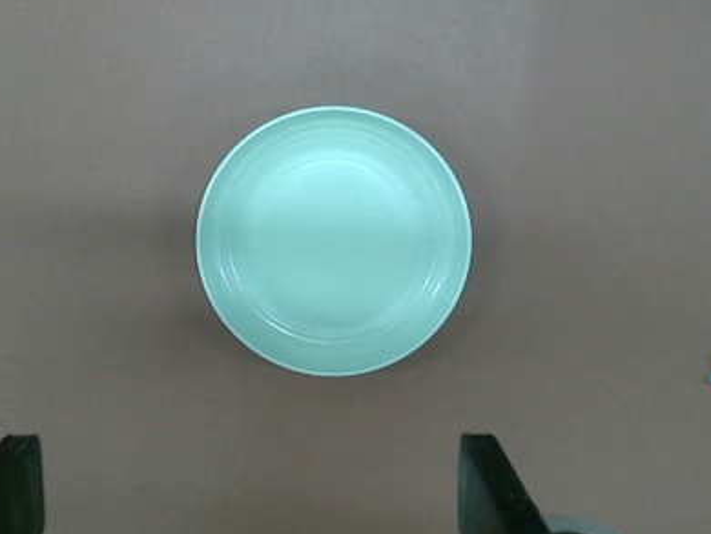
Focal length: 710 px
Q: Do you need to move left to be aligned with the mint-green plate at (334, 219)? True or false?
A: False
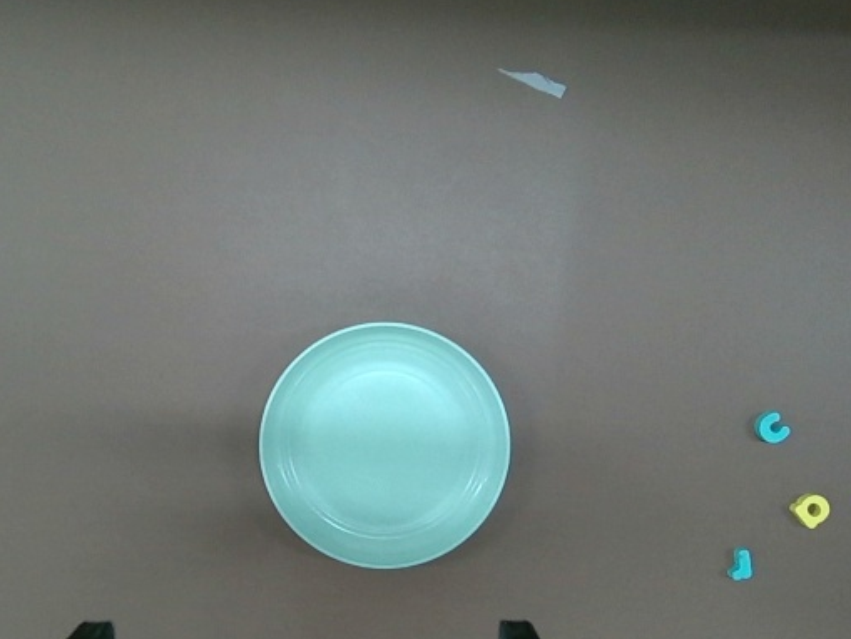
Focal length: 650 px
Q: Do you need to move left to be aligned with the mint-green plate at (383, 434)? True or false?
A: False
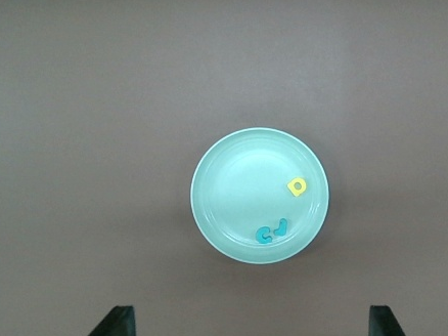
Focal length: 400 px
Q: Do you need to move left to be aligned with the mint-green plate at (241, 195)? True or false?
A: True
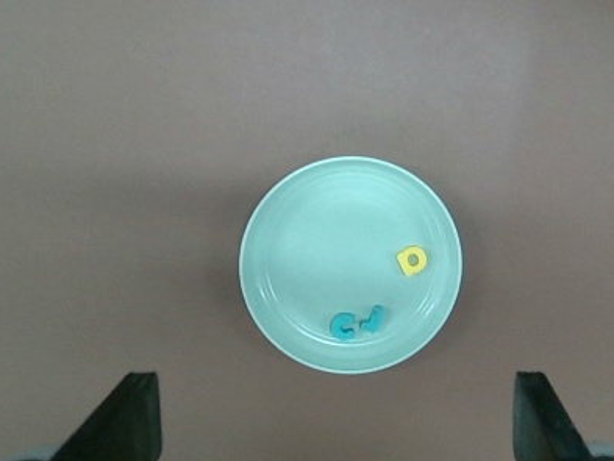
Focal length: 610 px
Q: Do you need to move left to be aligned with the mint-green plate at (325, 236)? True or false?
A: True
